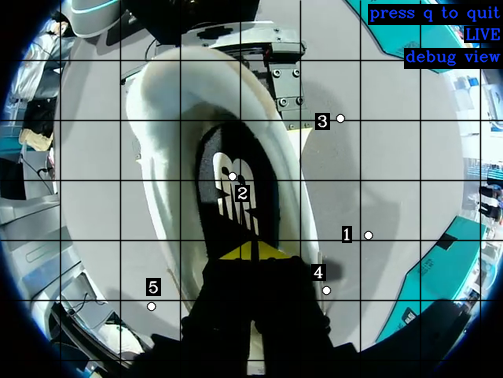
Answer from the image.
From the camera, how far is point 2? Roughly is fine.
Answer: The camera is 11 cm from point 2.
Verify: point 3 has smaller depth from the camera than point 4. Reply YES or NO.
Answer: YES
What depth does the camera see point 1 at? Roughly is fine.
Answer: Close to 17 cm.
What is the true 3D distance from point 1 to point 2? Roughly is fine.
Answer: Around 18 cm, point to point.
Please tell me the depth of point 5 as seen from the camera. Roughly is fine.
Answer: Around 17 cm.
